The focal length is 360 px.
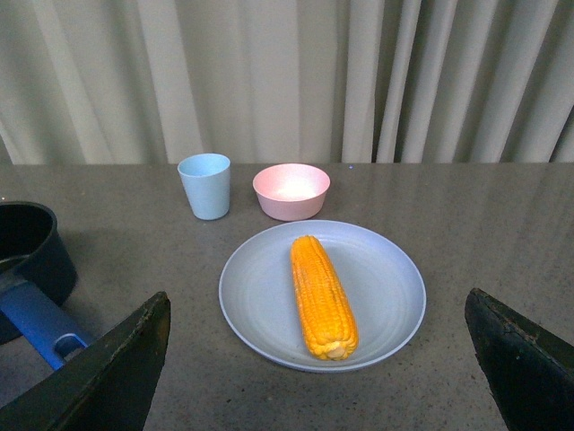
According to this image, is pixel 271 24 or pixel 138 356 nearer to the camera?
pixel 138 356

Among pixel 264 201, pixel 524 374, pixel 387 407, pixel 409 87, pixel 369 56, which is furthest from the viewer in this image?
pixel 409 87

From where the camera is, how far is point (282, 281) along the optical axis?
0.422m

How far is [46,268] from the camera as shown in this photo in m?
0.375

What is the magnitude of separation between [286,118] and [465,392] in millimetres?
504

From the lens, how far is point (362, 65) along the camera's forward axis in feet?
1.954

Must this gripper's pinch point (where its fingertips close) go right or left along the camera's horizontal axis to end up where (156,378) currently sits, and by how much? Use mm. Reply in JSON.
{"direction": "left", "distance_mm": 41}

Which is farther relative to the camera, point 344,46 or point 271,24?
point 344,46

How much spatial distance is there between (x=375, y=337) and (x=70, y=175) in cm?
62.6

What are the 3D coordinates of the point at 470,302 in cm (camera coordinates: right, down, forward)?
(5.0, 2.3, 9.8)

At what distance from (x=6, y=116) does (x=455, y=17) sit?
81.3cm

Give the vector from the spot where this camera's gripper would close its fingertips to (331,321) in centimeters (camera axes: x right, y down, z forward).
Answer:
(3.2, 7.0, 22.2)

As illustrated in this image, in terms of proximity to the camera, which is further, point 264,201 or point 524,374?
point 264,201

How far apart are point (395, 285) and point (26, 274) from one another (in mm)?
386

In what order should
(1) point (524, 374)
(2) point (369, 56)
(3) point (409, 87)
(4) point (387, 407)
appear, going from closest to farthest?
(1) point (524, 374)
(4) point (387, 407)
(2) point (369, 56)
(3) point (409, 87)

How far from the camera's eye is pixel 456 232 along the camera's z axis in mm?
513

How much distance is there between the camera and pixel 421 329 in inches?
14.61

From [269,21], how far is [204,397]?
1.747ft

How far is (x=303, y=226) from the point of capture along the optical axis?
1.577 feet

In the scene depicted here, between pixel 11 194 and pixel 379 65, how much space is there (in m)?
0.677

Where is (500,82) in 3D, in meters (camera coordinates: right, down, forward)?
(0.381, -0.246, 0.634)

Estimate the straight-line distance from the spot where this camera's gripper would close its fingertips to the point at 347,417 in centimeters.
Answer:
24.7

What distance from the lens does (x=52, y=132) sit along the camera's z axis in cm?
71.9

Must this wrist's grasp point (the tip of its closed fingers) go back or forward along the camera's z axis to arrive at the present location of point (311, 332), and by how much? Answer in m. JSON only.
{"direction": "forward", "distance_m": 0.223}

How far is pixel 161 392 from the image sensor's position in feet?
1.039

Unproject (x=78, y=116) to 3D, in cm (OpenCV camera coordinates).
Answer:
(-39.1, -19.3, 66.2)

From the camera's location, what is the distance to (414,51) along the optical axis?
59.6 centimetres
